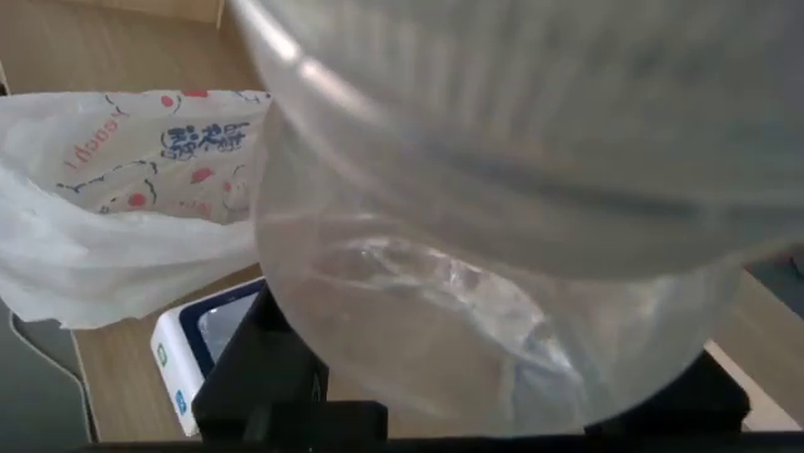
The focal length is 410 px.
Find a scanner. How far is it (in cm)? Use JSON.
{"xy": [206, 346], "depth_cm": 34.3}
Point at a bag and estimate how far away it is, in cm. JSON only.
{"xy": [126, 215], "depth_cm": 32.4}
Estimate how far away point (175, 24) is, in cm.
78.1
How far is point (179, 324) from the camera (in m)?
0.346
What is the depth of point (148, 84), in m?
0.631
